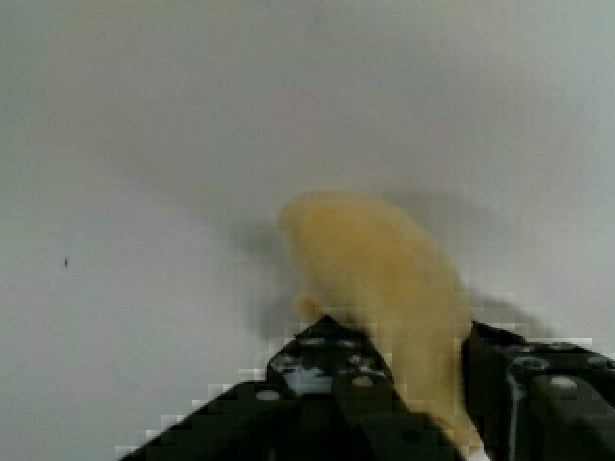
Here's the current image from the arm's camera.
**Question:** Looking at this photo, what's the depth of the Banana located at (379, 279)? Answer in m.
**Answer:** about 0.155 metres

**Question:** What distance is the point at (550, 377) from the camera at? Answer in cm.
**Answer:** about 12.2 centimetres

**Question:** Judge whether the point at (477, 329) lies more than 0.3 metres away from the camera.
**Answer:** no

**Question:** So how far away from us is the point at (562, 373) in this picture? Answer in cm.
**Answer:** about 12.5 centimetres

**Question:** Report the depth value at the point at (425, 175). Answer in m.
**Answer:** about 0.180 metres

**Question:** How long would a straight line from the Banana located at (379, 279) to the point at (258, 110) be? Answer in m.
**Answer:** about 0.064 metres

